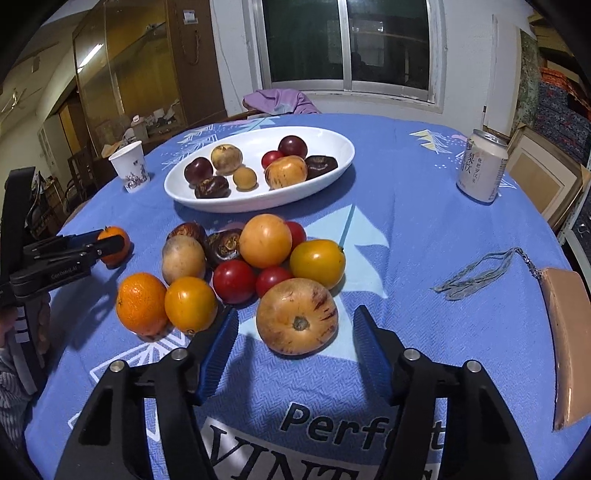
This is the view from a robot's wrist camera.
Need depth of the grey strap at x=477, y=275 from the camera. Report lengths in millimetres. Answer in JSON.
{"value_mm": 153}
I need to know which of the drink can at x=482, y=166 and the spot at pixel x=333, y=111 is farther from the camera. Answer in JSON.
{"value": "spot at pixel x=333, y=111"}
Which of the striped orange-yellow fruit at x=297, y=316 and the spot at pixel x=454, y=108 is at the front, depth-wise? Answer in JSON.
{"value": "striped orange-yellow fruit at x=297, y=316"}
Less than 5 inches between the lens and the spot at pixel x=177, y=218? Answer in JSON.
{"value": false}
